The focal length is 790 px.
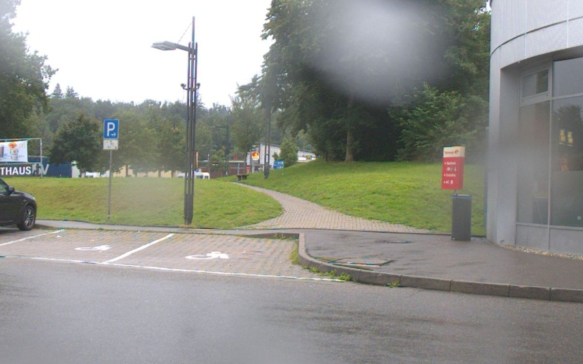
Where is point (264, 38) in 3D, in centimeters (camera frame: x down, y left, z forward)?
(-800, 154, 4576)

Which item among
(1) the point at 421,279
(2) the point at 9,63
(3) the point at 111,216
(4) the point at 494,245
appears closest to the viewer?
(1) the point at 421,279

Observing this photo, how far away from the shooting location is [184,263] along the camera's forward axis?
568 inches

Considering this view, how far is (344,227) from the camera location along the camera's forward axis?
20342mm

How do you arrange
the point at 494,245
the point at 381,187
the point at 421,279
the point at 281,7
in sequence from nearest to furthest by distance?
1. the point at 421,279
2. the point at 494,245
3. the point at 381,187
4. the point at 281,7

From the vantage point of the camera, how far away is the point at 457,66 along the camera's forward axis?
4196 cm

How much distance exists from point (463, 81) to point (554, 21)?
28314mm

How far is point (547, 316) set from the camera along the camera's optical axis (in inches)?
355

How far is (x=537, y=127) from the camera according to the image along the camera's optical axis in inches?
675

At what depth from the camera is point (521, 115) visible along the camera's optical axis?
1711 centimetres

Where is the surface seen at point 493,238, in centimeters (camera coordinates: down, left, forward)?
(120, -453, 1787)

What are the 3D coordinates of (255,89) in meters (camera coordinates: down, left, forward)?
(-5.14, 2.11, 45.73)

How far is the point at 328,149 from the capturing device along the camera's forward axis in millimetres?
53914

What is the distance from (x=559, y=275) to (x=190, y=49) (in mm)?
14300

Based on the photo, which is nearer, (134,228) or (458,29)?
(134,228)

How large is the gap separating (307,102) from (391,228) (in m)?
30.0

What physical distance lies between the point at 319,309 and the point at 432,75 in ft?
122

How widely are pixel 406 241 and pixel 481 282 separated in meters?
6.62

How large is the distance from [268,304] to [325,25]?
3595 centimetres

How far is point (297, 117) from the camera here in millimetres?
49390

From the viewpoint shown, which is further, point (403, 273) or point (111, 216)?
point (111, 216)

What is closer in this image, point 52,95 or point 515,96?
point 515,96

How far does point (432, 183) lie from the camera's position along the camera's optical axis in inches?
1217
